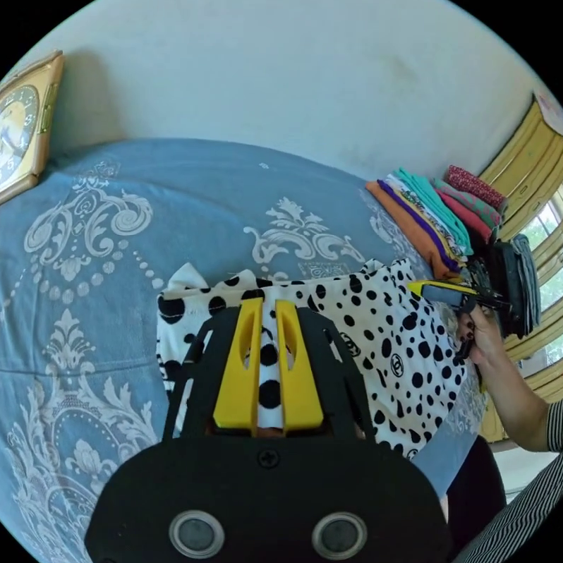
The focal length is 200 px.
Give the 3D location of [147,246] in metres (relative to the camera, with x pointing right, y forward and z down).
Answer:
(-0.249, 0.320, -0.073)

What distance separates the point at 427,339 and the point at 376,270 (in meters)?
0.25

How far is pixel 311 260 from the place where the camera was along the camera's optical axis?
1.524ft

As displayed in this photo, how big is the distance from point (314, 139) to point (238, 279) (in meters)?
0.84

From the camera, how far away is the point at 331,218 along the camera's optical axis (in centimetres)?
61.4

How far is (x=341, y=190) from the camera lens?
0.79 metres

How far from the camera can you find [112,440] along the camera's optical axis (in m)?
0.14

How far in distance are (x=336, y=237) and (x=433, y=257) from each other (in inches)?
21.57

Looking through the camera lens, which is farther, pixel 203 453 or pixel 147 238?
pixel 147 238

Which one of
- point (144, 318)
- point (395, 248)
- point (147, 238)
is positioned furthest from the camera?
point (395, 248)

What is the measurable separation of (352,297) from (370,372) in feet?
0.56

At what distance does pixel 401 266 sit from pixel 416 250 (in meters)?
0.36

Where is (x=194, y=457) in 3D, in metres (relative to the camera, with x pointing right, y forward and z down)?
(-0.024, 0.038, 0.049)

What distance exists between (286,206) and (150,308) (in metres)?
0.43

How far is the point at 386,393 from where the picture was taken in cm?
33.6

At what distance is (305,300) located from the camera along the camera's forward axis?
0.37 meters

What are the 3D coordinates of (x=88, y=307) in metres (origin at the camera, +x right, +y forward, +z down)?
(-0.308, 0.220, 0.030)

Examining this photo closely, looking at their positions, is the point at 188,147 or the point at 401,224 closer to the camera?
the point at 188,147

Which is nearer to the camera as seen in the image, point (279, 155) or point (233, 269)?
point (233, 269)

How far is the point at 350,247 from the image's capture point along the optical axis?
568 mm

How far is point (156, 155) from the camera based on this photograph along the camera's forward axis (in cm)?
47.7

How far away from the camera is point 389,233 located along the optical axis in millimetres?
772

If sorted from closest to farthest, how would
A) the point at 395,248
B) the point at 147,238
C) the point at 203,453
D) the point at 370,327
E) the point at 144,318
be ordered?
the point at 203,453 < the point at 144,318 < the point at 147,238 < the point at 370,327 < the point at 395,248
